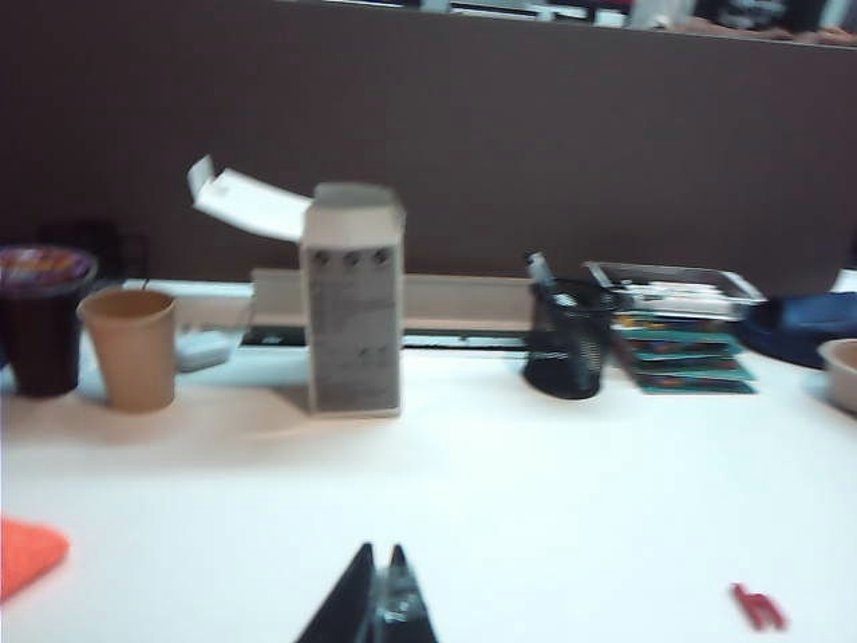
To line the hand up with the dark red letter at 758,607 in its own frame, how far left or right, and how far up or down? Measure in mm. Right: 204 mm; down: 257 mm
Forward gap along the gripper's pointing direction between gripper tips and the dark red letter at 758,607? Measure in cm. About 18.2 cm
